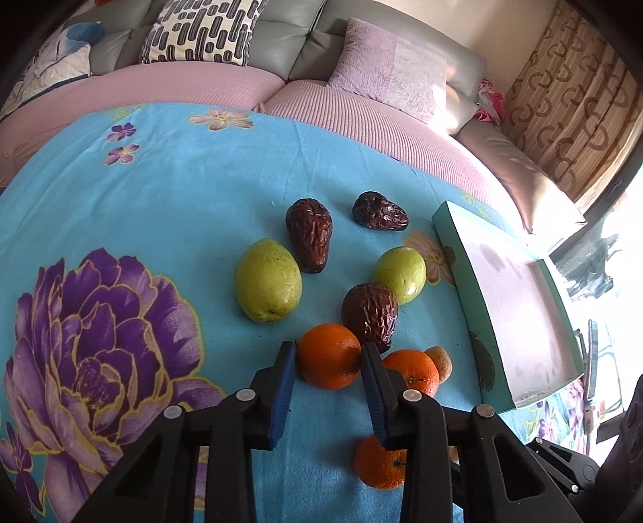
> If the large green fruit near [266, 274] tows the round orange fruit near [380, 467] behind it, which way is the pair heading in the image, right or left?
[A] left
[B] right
A
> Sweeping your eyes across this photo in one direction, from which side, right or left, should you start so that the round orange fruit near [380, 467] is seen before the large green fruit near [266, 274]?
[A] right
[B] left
A
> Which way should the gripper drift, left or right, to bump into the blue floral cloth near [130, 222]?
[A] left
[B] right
A
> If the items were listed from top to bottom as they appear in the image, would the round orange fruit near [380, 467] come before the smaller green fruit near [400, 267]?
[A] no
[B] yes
A
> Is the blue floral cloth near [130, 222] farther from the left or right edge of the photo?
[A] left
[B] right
B
